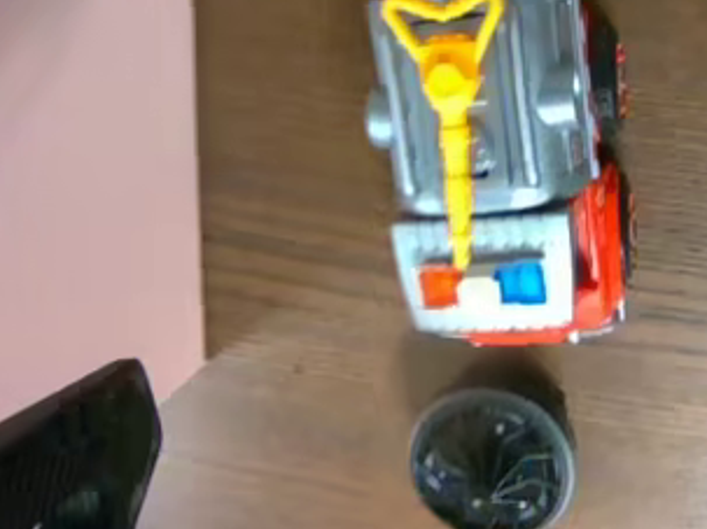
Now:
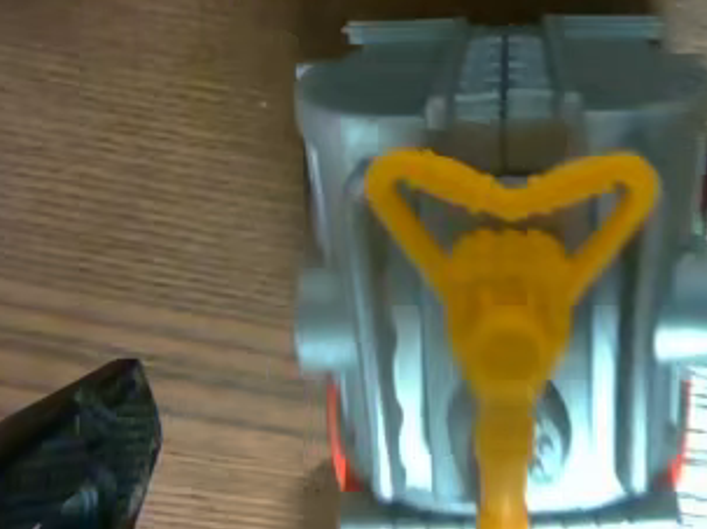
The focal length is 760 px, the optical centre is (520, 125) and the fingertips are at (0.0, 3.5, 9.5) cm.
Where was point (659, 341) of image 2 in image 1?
[541, 108]
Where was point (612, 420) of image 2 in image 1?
[522, 155]
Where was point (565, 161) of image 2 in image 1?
out of view
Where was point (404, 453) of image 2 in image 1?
[417, 175]
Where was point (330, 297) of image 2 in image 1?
[383, 100]
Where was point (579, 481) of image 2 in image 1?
[508, 192]
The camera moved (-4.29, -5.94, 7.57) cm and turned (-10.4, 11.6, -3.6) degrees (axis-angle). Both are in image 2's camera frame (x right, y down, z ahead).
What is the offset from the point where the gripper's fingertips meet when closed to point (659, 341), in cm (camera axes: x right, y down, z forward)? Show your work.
Same point in image 1: (541, 108)
Lens distortion: small
Without the rotation = (541, 108) rotated by (10.4, -11.6, 3.6) degrees = (390, -37)
Shift in y = -37 - 341 = -378 px
Pixels from centre = -37 - 125 = -162 px
Depth = (focal length × move down - pixels from centre × move ahead) / shift = (760 × (-5.94) - (-162) × 7.57) / (-378) = (-4514.4 - (-1226.34)) / (-378) = -3288.06 / (-378) = 8.7 cm
Right of the camera = (x - centre x) × depth / focal length = (659 - 520) × 8.7 / 760 = 1.6 cm
Down from the camera = (y - centre y) × depth / focal length = (341 - 125) × 8.7 / 760 = 2.5 cm
Offset = (right, down, depth) - fingertips = (1.6, 2.5, 8.7) - (0.0, 3.5, 9.5) = (1.6, -1.0, -0.8) cm
Between the fingers? maybe
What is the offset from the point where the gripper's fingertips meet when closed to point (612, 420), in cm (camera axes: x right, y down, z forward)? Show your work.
Same point in image 1: (522, 155)
Lens distortion: small
Without the rotation = (522, 155) rotated by (10.4, -11.6, 3.6) degrees = (367, 10)
Shift in y = 10 - 420 = -410 px
Pixels from centre = 10 - 125 = -115 px
Depth = (focal length × move down - pixels from centre × move ahead) / shift = (760 × (-5.94) - (-115) × 7.57) / (-410) = (-4514.4 - (-870.55)) / (-410) = -3643.85 / (-410) = 8.9 cm
Right of the camera = (x - centre x) × depth / focal length = (612 - 520) × 8.9 / 760 = 1.1 cm
Down from the camera = (y - centre y) × depth / focal length = (420 - 125) × 8.9 / 760 = 3.5 cm
Offset = (right, down, depth) - fingertips = (1.1, 3.5, 8.9) - (0.0, 3.5, 9.5) = (1.1, 0.0, -0.6) cm
Between the fingers? yes
